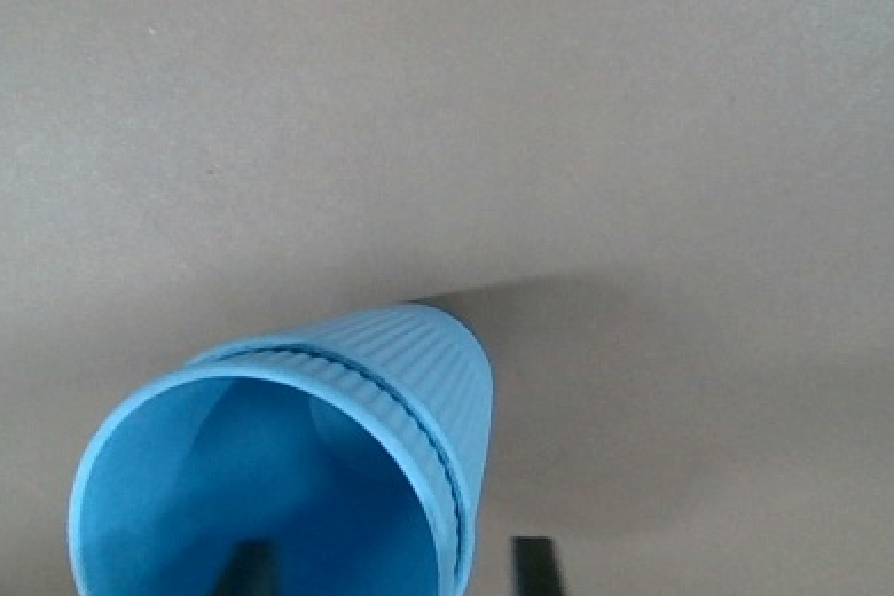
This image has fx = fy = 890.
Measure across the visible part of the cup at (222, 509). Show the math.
Real size ≈ 7.7 cm
Opposite edges: (74, 490), (474, 543)
Apparent size = √((474 - 74)² + (543 - 490)²) = 403 px
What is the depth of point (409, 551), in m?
0.227
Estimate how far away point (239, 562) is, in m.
0.149
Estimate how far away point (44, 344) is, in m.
0.332
